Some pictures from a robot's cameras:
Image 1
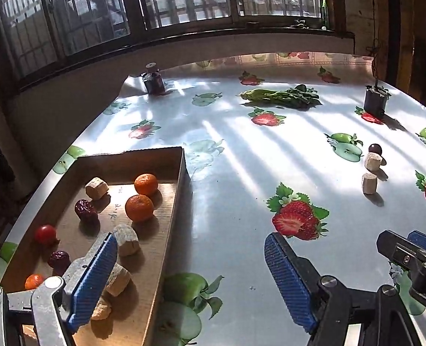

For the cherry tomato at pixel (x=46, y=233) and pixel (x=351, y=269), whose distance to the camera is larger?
The cherry tomato at pixel (x=46, y=233)
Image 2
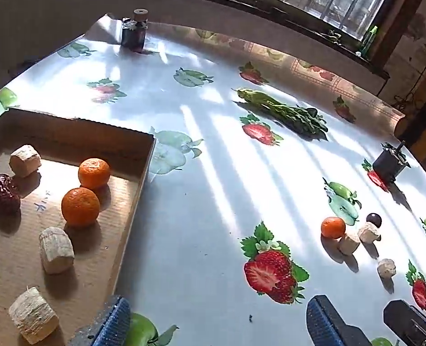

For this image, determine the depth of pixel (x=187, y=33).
65.1 centimeters
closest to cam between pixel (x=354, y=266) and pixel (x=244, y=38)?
Pixel (x=354, y=266)
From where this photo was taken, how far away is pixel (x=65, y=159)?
28.5 centimeters
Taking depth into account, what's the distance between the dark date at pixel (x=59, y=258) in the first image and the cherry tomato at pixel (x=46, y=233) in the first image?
5.2 centimeters
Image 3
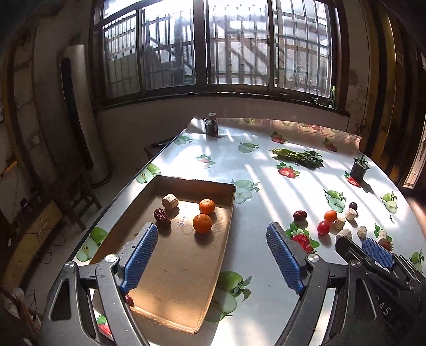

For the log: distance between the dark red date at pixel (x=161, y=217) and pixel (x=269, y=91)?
136.4 centimeters
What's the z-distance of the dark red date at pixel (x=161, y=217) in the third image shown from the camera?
29.8 centimeters
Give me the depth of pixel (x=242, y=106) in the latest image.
122.8 centimeters
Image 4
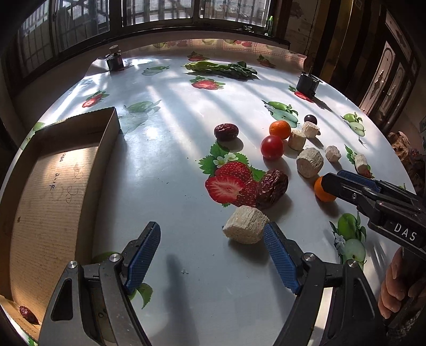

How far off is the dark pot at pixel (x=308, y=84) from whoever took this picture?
33.5 centimeters
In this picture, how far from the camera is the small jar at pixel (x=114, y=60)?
37.1 centimeters
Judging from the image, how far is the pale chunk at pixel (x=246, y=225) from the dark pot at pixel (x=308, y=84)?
43.5 centimeters
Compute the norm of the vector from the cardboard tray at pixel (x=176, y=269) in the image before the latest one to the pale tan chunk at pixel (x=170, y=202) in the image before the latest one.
14.2 centimeters
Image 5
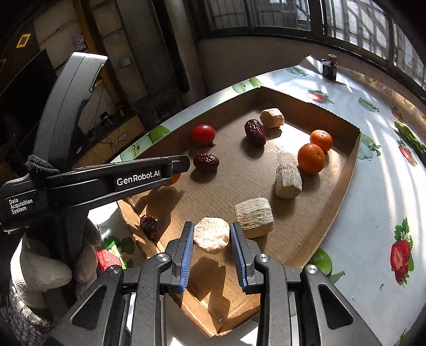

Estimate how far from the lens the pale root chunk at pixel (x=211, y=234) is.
11.2 centimeters
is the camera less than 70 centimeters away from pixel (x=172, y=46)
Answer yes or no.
No
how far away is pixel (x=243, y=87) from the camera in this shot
30.4 centimeters
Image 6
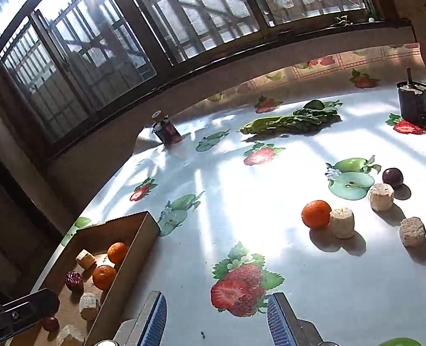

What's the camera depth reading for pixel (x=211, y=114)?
74.8 centimeters
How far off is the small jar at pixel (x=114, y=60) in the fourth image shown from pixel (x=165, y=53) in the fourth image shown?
18.9 centimeters
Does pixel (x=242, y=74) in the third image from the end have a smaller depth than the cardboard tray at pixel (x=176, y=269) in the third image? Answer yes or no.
No
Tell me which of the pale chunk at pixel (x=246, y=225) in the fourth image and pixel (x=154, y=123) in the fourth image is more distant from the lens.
Pixel (x=154, y=123) in the fourth image
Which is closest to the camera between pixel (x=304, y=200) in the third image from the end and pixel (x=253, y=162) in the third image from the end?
Pixel (x=304, y=200) in the third image from the end
